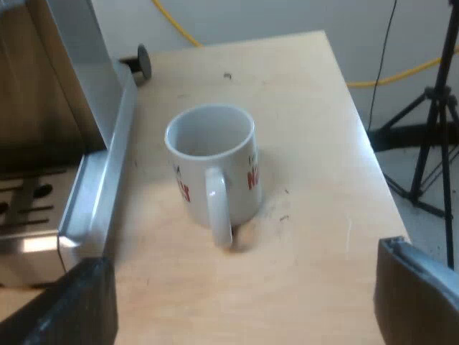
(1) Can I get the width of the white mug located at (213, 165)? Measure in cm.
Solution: 7.5 centimeters
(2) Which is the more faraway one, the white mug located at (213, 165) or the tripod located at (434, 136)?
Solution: the tripod
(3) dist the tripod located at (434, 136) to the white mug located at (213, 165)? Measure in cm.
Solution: 101.5 centimeters
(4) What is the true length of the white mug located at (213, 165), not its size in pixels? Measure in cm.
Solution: 12.0 centimeters
